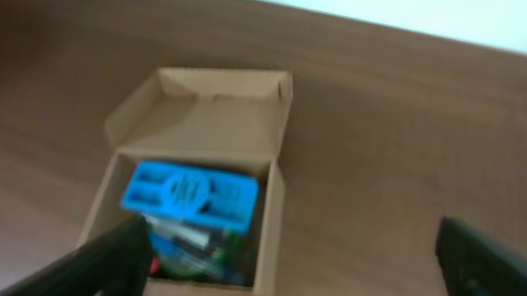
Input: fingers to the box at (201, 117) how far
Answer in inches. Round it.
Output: I estimate 14 in.
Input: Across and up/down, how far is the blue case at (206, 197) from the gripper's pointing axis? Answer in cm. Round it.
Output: It's 10 cm left and 15 cm down.
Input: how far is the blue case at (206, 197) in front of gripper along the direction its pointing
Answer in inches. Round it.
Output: That'd be 8 in.
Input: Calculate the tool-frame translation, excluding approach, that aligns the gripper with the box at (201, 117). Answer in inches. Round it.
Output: The gripper should go 5 in left and 5 in down.
